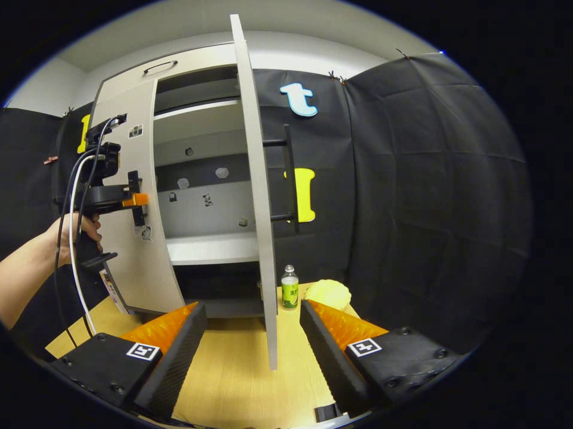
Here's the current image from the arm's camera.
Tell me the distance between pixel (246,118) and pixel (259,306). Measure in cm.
53.7 centimetres
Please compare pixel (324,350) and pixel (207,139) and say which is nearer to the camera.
Pixel (324,350)
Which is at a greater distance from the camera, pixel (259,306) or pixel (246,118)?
Pixel (259,306)
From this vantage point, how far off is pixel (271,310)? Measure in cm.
20.5 centimetres
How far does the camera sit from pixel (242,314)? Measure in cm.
46.2 centimetres
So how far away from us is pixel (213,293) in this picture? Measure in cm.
55.2 centimetres
